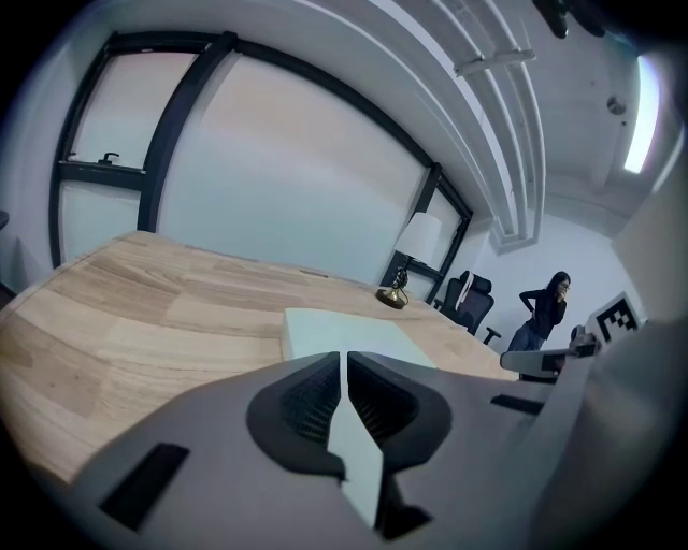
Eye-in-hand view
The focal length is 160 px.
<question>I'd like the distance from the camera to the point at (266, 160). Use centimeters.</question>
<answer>66.6 centimeters</answer>
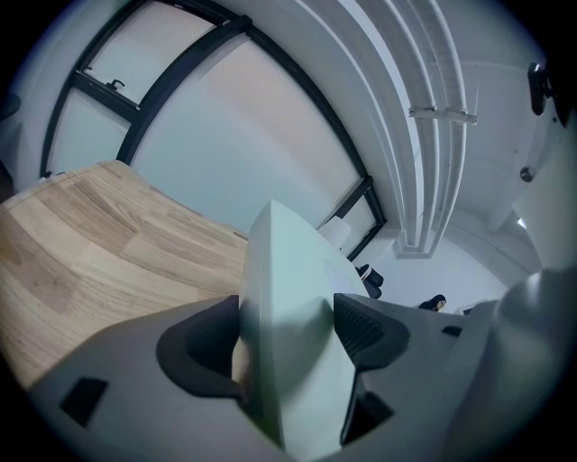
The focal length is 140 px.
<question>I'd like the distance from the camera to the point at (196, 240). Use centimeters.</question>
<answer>37.2 centimeters</answer>
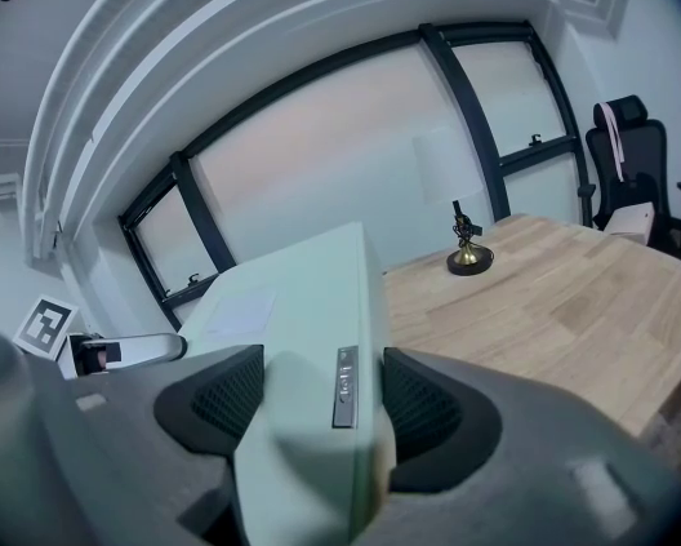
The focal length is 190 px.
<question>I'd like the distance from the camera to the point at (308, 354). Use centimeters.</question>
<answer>10.1 centimeters</answer>
